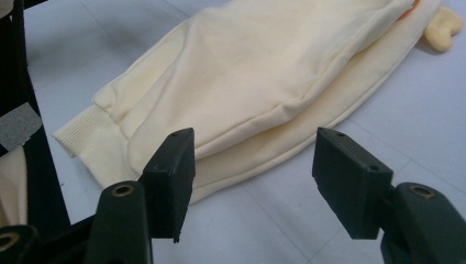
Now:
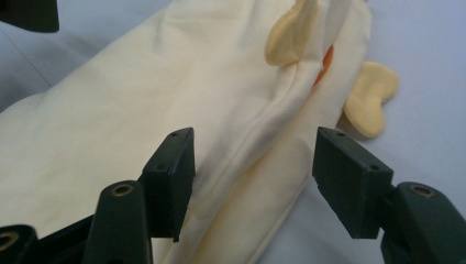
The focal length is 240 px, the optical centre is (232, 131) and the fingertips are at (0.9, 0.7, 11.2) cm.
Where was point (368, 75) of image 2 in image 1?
[443, 14]
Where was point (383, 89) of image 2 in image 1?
[452, 25]
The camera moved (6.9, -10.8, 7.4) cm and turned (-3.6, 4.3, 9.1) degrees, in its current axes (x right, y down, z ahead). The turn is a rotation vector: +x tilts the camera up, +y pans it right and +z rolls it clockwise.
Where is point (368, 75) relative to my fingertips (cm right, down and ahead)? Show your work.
Same point in image 1: (443, 14)
Lens distortion: small
Corrected for the turn = (443, 14) rotated by (3.6, -4.3, -9.1) degrees = (399, -28)
Shift in y = -28 − 75 = -103 px
Pixels from centre = -28 − 131 = -159 px
Depth = (focal length × move down − pixels from centre × move ahead) / shift = (240 × (-10.8) − (-159) × 7.4) / (-103) = (-2592 − (-1176.6)) / (-103) = -1415.4 / (-103) = 13.7 cm
Right of the camera = (x − centre x) × depth / focal length = (368 − 232) × 13.7 / 240 = 7.8 cm
Down from the camera = (y − centre y) × depth / focal length = (75 − 131) × 13.7 / 240 = -3.2 cm
Offset = (right, down, depth) − fingertips = (7.8, -3.2, 13.7) − (0.9, 0.7, 11.2) = (6.9, -3.9, 2.5) cm
Between the fingers? no
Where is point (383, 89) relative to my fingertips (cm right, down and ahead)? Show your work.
Same point in image 1: (452, 25)
Lens distortion: small
Corrected for the turn = (452, 25) rotated by (3.6, -4.3, -9.1) degrees = (408, -18)
Shift in y = -18 − 89 = -107 px
Pixels from centre = -18 − 131 = -149 px
Depth = (focal length × move down − pixels from centre × move ahead) / shift = (240 × (-10.8) − (-149) × 7.4) / (-107) = (-2592 − (-1102.6)) / (-107) = -1489.4 / (-107) = 13.9 cm
Right of the camera = (x − centre x) × depth / focal length = (383 − 232) × 13.9 / 240 = 8.7 cm
Down from the camera = (y − centre y) × depth / focal length = (89 − 131) × 13.9 / 240 = -2.4 cm
Offset = (right, down, depth) − fingertips = (8.7, -2.4, 13.9) − (0.9, 0.7, 11.2) = (7.8, -3.1, 2.7) cm
Between the fingers? no
